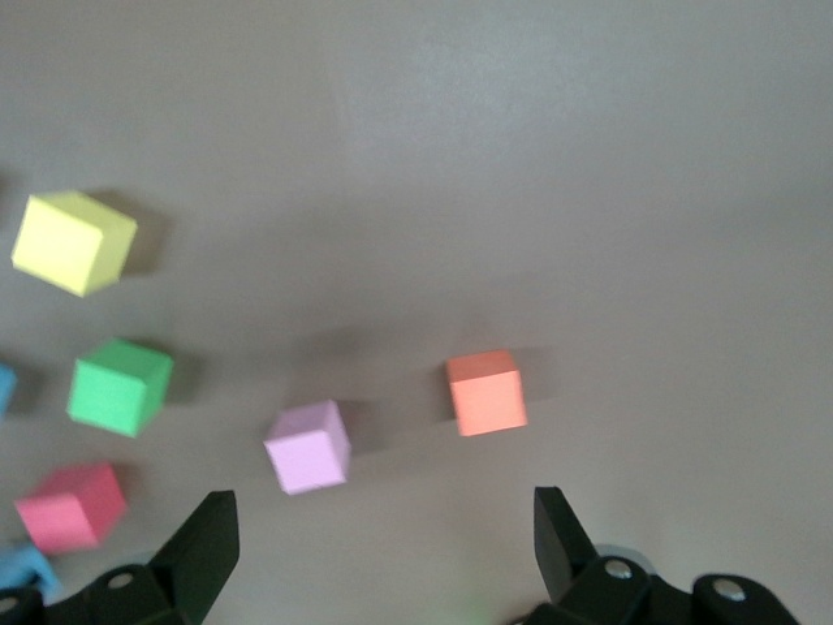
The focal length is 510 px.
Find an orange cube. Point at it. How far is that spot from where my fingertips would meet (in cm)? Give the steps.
Where the fingertips would meet: pixel (386, 498), depth ≈ 16.4 cm
Orange cube: pixel (484, 380), depth ≈ 47.7 cm
Ahead = object depth − fingertip depth = 47.7 − 16.4 = 31.3 cm
Right of the fingertips ≈ 7.2 cm
Down from the fingertips ≈ 0.3 cm
Straight-line distance = √(ahead² + right² + down²) = √(31.3² + 7.2² + 0.3²) = 32.1 cm
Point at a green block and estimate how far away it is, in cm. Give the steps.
Pixel: (120, 383)
Edge pixels: (74, 373), (163, 399)
Size in pixels = √((163 − 74)² + (399 − 373)²) = 93 px
Actual size ≈ 8.6 cm
Depth = focal length × actual size / size in pixels = 510 × 8.6 / 93 = 47.2 cm
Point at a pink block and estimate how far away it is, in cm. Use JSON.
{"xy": [76, 507], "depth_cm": 49.9}
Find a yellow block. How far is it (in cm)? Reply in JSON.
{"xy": [73, 240], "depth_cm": 42.0}
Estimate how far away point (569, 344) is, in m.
0.532
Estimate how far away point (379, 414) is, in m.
0.550
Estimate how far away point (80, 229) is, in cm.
41.8
